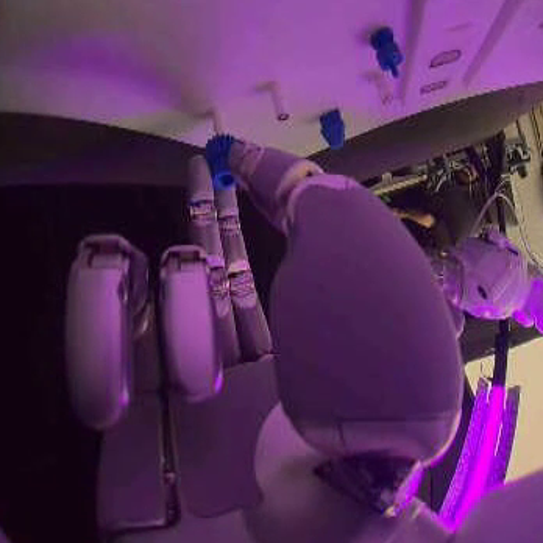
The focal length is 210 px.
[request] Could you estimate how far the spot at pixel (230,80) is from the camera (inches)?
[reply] Its depth is about 3.5in.
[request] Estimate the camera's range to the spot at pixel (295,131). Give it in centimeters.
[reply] Roughly 16.9cm.
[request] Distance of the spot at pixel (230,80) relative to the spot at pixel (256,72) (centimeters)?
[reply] roughly 1.5cm
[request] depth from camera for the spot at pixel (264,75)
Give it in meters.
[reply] Close to 0.093m.
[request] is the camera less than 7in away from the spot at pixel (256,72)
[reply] Yes.
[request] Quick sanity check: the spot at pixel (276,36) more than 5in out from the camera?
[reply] No.
